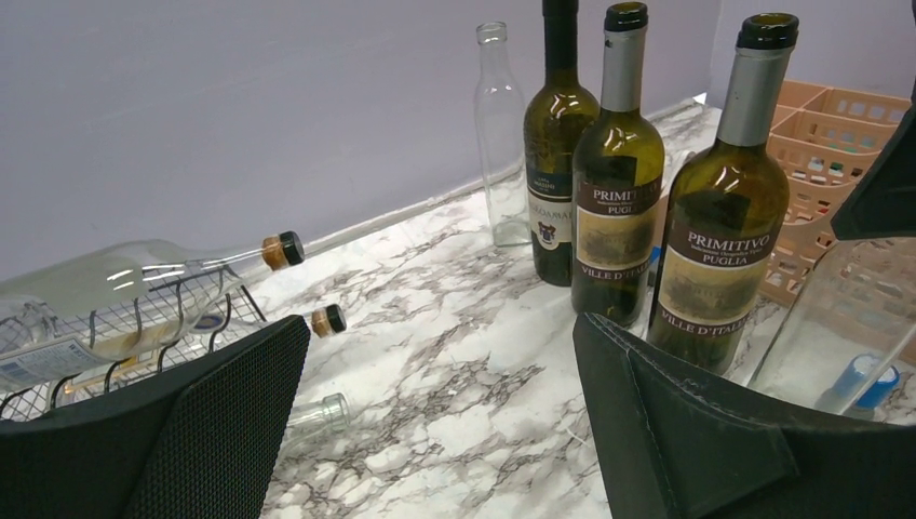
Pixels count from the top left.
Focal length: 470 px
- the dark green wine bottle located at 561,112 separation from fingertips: 32.0cm
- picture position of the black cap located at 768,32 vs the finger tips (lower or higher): higher
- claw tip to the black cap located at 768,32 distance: 24.4cm
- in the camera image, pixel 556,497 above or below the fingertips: below
